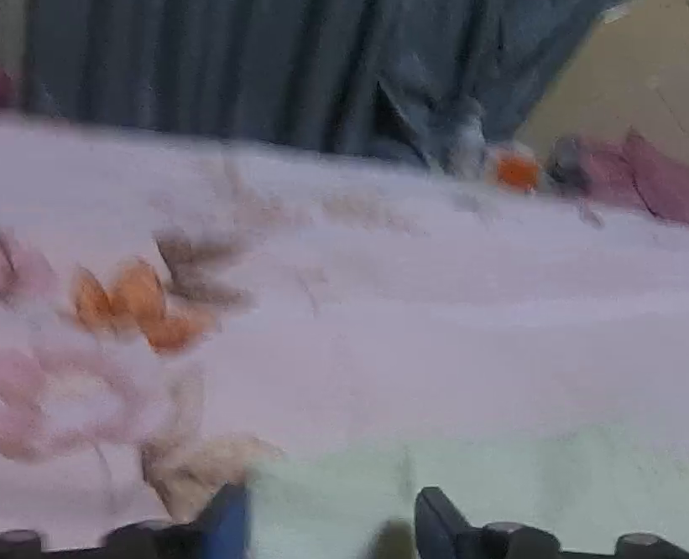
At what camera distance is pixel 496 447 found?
191 mm

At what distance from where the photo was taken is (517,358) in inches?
9.18

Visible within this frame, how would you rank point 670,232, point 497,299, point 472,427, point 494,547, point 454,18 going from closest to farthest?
point 494,547, point 472,427, point 497,299, point 670,232, point 454,18

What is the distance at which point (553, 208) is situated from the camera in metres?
0.369

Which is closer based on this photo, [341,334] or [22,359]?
[22,359]

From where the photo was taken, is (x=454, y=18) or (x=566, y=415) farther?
(x=454, y=18)

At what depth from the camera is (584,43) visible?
136.8 centimetres

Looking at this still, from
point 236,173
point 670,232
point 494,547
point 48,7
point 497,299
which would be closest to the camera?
point 494,547

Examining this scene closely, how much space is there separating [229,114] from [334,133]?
0.241 m

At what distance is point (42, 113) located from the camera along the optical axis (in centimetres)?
125.6

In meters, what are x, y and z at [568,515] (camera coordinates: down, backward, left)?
(0.071, -0.172, -0.069)

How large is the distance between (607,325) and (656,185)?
4.388 ft

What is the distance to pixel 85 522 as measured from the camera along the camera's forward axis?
134 mm

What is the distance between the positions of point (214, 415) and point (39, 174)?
0.158m

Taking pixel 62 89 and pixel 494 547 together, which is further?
pixel 62 89

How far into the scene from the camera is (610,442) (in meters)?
0.206

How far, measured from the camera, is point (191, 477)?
15.4 centimetres

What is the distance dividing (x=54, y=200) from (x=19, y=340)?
3.40 inches

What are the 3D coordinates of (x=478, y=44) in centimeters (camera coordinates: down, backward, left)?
(-54.6, -134.8, -30.6)

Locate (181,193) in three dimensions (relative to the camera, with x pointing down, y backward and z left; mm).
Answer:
(-40, -272, 72)

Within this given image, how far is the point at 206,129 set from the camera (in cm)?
136.3

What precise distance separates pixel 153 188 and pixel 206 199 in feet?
0.083

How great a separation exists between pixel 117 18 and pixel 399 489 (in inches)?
50.63
